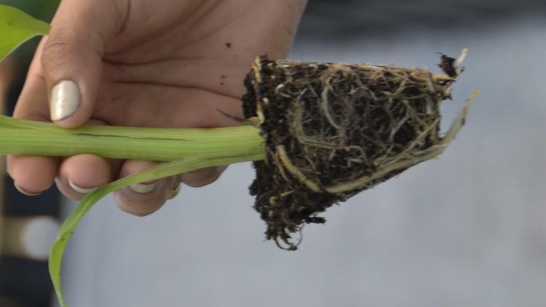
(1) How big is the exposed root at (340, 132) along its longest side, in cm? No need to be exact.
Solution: around 7cm
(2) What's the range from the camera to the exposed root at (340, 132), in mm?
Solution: Somewhere near 459mm.
